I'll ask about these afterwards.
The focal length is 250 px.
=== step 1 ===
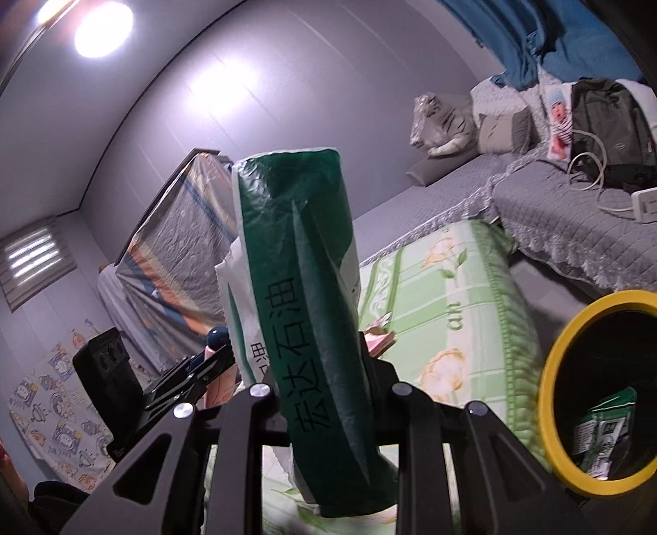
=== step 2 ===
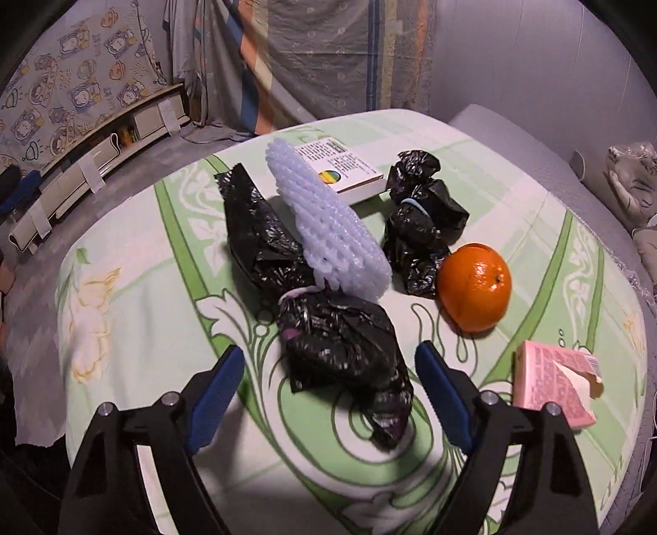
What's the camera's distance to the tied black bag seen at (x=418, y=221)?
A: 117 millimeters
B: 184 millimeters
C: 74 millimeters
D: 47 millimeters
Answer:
B
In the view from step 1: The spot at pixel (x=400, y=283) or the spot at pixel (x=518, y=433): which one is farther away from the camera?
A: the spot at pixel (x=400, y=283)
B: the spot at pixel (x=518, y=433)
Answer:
A
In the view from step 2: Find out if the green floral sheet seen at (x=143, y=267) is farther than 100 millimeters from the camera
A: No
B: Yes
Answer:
B
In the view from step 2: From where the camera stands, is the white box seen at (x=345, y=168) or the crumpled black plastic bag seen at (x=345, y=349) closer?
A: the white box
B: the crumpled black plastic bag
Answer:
B
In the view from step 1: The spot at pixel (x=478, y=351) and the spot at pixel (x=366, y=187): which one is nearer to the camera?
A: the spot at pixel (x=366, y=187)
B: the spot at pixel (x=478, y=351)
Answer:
B
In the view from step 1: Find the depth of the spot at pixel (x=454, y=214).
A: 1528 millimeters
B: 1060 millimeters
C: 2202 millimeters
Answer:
B
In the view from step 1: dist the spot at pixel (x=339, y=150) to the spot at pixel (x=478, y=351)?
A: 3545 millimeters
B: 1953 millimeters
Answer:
B
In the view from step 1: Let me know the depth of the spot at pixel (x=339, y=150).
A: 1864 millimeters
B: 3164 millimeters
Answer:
A
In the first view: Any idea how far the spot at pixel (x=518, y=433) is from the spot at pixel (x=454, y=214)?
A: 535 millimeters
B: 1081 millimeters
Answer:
B
